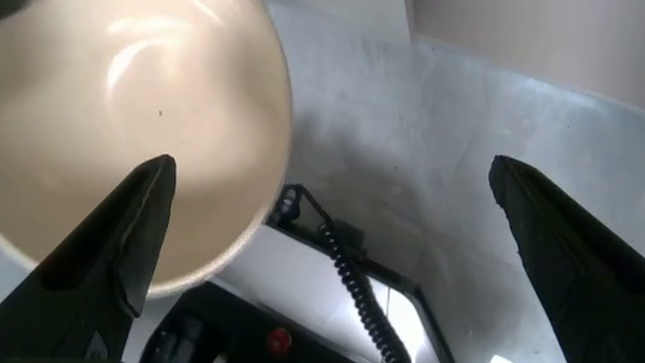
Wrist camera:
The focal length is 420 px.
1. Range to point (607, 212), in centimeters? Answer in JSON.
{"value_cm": 62.5}
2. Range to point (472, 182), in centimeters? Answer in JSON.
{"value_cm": 67.0}
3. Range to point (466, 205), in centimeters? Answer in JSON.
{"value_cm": 67.4}
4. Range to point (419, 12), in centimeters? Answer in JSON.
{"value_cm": 57.8}
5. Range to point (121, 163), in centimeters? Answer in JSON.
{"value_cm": 22.8}
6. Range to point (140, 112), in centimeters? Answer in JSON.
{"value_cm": 22.8}
